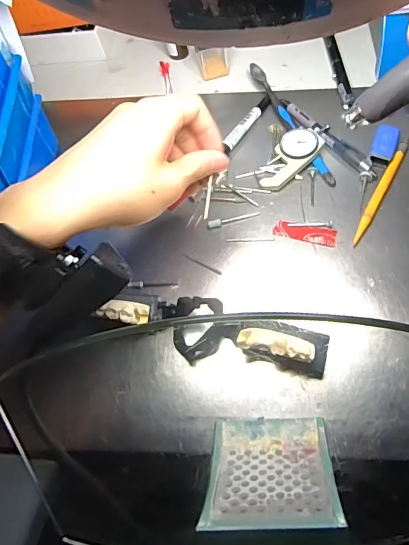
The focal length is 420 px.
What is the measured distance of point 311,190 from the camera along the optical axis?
385mm

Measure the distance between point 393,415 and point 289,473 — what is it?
88 mm

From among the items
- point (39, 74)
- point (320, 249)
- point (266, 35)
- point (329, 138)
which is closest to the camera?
point (266, 35)

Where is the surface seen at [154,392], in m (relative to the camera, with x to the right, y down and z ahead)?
(-0.035, 0.087, 0.334)

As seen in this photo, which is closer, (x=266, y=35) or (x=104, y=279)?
(x=266, y=35)

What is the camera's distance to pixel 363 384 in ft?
1.013

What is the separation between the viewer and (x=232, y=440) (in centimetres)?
30.1

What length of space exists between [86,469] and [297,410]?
6.05 inches

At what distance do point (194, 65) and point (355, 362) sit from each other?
1.300 ft

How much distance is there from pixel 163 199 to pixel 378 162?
0.770ft

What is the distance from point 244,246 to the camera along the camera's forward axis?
371 mm

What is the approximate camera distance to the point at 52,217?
22.7 cm

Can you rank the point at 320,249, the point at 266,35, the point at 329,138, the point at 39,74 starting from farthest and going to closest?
the point at 39,74 > the point at 329,138 > the point at 320,249 > the point at 266,35

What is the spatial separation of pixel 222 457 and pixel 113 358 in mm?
115

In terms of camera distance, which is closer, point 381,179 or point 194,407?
point 194,407

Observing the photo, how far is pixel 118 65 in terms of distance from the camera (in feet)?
1.714

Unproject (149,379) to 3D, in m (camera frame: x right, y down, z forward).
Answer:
(-0.039, 0.078, 0.338)

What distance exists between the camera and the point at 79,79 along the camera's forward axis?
1.675ft

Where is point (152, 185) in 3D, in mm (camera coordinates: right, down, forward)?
(-31, -54, 251)

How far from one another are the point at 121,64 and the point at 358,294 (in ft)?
1.363

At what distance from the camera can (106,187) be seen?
0.237m

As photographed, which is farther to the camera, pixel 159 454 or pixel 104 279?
pixel 159 454

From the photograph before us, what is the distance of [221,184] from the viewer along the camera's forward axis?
0.399 metres
